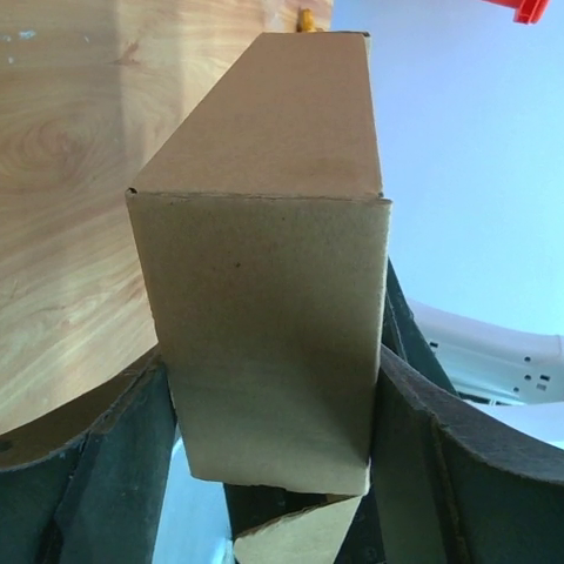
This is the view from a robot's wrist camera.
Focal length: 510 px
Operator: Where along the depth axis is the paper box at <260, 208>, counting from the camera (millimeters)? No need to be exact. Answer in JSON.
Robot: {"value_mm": 88}
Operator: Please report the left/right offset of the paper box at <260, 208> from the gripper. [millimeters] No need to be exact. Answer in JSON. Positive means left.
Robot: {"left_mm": 1}
